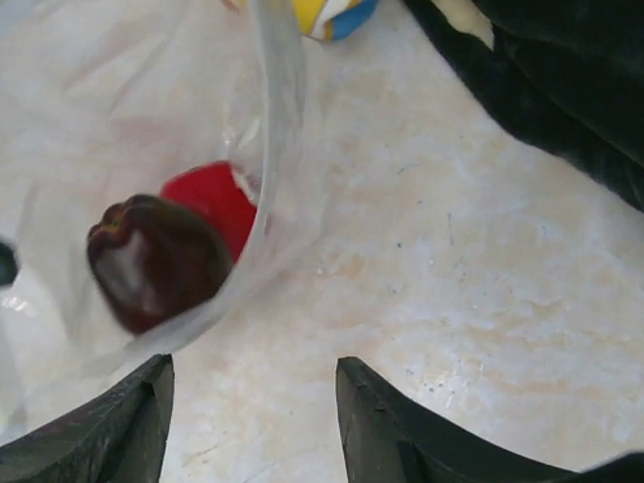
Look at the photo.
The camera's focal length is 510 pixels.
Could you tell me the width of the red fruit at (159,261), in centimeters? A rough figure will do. 7cm
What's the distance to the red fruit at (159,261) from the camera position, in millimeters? 253mm
